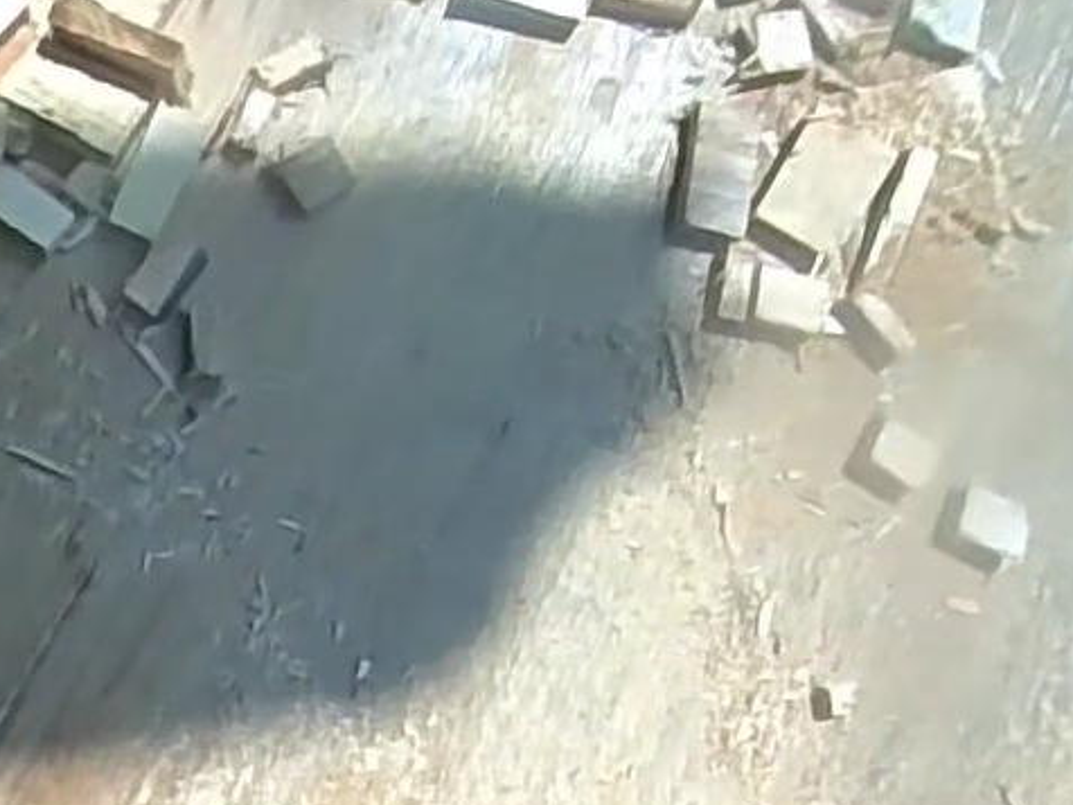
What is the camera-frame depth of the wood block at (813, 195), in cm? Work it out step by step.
Edge pixels: (859, 128), (797, 269)
Real size parallel to the image plane ~ 3.8 cm
Size in pixels = sqrt((859 - 797)**2 + (269 - 128)**2) = 154 px
Focal length ~ 1360 px
Depth = focal length * real size / size in pixels = 1360 * 3.8 / 154 = 33.6 cm
